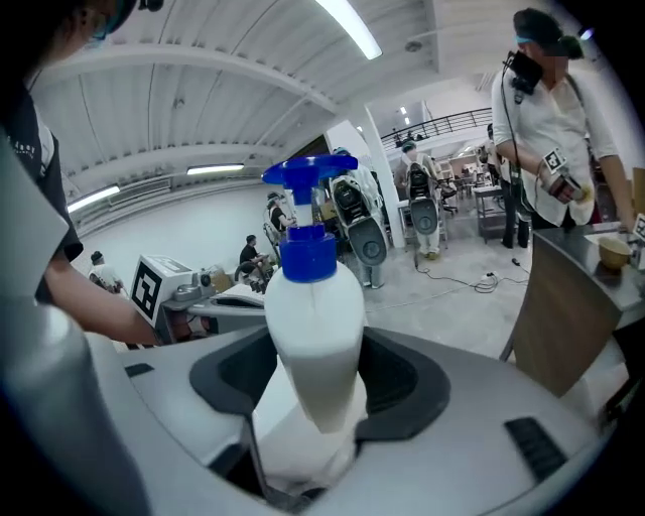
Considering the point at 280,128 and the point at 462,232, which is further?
the point at 280,128

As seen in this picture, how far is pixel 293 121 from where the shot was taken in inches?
95.28

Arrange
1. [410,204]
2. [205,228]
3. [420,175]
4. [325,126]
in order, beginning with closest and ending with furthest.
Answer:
[420,175] < [410,204] < [325,126] < [205,228]

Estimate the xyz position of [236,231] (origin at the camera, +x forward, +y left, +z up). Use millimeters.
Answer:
(4019, 2397, 681)

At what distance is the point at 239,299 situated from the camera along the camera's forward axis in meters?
0.196

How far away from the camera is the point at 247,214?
4.317 m

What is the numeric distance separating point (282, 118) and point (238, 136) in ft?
3.245

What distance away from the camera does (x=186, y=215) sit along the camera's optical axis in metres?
3.047

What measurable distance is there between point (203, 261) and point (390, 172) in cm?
453.9

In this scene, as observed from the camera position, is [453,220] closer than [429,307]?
No

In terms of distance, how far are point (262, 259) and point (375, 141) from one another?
3516 mm

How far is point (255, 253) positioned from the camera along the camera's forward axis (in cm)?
358.8

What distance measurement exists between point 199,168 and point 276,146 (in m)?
1.886

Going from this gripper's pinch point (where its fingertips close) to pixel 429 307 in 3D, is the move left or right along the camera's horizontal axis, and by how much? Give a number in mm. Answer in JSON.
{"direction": "right", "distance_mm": 993}

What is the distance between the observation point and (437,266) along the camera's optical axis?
1.669 meters

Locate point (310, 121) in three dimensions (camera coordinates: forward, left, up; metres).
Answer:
(2.550, 0.192, 2.759)

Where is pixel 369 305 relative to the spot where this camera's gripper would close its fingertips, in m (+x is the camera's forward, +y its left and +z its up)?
(1.402, -0.520, -0.478)

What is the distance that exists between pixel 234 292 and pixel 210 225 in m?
3.196

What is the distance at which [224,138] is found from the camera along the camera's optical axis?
2.149m

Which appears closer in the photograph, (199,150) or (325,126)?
(199,150)

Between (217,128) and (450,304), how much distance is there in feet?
12.955

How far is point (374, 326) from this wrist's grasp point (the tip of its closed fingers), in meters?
1.342

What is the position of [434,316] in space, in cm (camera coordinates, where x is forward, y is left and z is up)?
(105.0, -95.9, -51.8)

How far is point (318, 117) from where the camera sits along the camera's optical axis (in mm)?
2445

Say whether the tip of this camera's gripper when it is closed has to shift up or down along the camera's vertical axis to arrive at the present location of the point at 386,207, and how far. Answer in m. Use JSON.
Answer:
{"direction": "up", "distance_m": 0.906}

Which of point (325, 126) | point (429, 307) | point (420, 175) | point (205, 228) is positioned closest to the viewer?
point (429, 307)

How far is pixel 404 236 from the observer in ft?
8.264
